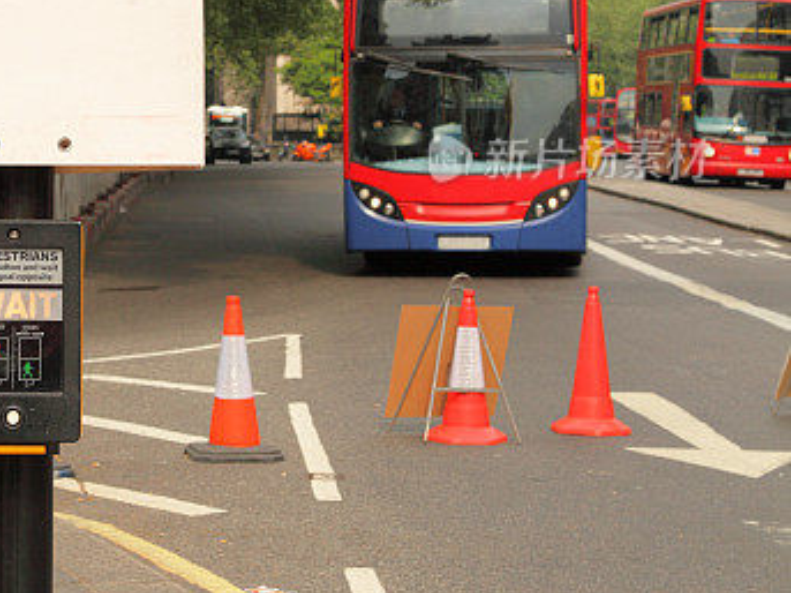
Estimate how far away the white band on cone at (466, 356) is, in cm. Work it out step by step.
Edges: (465, 326), (465, 393)
Real size: about 36.2 cm
Size in the image = 393 - 326 = 67 px
Focal length: about 2110 px
Depth = focal length * real size / size in the image = 2110 * 36.2 / 67 = 1140.0 cm
